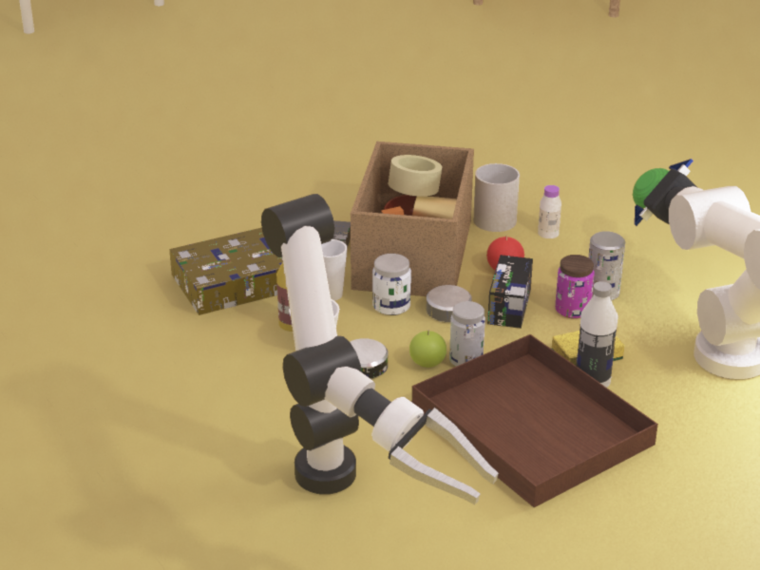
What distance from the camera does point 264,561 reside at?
2.105 m

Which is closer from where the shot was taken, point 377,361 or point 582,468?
point 582,468

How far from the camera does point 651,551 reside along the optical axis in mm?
2126

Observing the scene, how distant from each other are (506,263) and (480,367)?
274 millimetres

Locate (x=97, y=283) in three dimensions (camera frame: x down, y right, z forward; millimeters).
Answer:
(-3, -549, 2747)

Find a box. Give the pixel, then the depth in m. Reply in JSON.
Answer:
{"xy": [510, 292], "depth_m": 2.591}

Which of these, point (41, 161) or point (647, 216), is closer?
point (647, 216)

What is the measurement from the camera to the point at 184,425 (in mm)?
2378

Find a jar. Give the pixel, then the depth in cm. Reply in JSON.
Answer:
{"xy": [391, 284], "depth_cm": 261.2}

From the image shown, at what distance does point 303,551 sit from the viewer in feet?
6.967

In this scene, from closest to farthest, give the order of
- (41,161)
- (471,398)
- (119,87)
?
1. (471,398)
2. (41,161)
3. (119,87)

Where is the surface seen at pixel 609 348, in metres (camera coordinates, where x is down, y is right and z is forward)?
(0.108, 0.393, 2.421)

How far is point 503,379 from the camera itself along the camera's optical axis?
2483 millimetres

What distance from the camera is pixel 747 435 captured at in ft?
7.738

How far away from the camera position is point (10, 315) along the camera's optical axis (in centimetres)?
265.2

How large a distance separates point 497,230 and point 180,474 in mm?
951

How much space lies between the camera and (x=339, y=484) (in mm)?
2222

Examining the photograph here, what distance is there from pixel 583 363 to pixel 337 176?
0.891 metres

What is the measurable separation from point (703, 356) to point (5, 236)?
4.645ft
